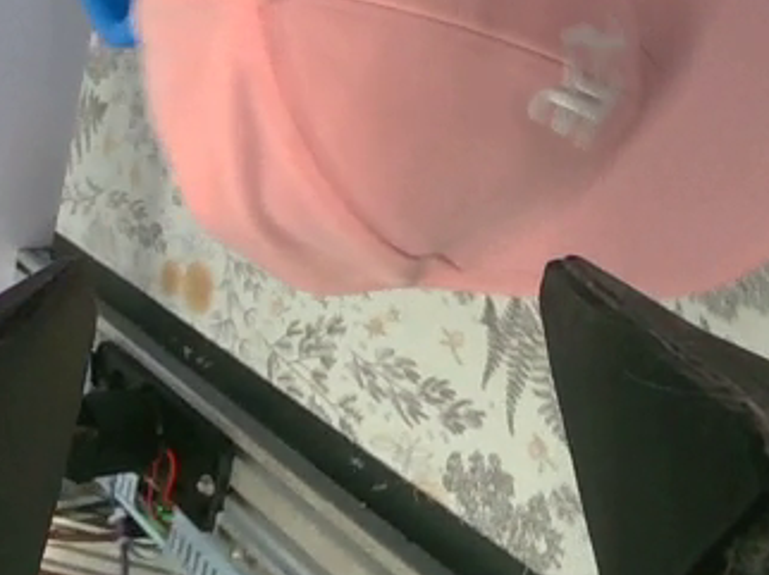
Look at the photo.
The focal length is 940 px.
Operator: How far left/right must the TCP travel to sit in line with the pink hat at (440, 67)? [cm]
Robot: 3.4 centimeters right.
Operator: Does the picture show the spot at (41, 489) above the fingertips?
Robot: No.
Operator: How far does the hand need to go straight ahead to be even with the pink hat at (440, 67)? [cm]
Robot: 11.1 centimeters.
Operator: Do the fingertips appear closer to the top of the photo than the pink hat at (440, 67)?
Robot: No.
